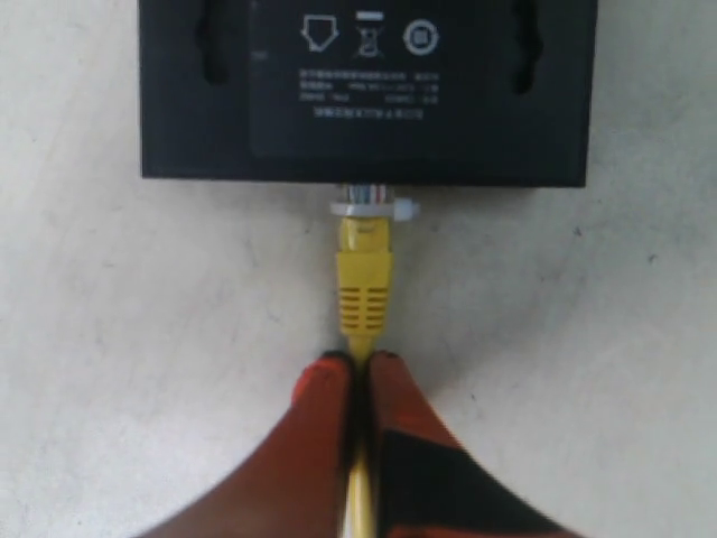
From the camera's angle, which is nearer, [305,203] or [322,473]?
[322,473]

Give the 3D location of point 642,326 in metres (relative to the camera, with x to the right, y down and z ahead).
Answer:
(0.065, 0.019, 0.127)

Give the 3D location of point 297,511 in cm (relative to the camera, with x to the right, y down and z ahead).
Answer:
(-0.7, 3.0, 6.2)

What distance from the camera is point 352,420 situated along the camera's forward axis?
0.10 metres

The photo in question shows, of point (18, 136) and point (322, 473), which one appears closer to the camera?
point (322, 473)

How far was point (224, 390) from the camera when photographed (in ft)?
0.40

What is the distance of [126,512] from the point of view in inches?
4.81

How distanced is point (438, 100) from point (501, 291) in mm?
51

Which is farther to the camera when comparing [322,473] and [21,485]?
[21,485]

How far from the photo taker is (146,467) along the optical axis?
122 millimetres

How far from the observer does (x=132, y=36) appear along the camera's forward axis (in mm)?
119

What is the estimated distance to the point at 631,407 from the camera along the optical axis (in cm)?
12.7

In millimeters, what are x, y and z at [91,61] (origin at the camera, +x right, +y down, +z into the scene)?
(-56, -39, 119)

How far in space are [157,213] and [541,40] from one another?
84 mm

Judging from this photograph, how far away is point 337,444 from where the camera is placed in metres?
0.08

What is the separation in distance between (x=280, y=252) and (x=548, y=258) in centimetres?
6.0

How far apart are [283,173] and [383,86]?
0.02 meters

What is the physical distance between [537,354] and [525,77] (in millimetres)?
63

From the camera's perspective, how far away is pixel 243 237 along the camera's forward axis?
12.1 cm

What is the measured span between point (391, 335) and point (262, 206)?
41 mm

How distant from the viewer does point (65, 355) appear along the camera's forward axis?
0.395ft
